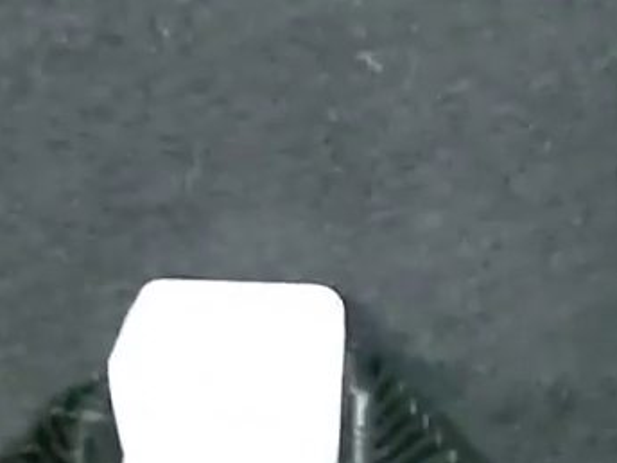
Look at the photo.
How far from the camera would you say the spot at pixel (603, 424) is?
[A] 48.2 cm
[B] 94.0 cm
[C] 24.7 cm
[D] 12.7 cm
D
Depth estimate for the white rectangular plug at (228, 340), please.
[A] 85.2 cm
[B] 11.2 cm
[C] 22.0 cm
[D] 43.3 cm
B
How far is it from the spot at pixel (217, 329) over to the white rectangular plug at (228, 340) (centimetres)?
0.2 cm
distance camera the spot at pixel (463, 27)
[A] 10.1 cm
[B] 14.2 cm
A
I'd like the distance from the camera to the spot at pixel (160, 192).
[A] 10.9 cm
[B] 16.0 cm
A
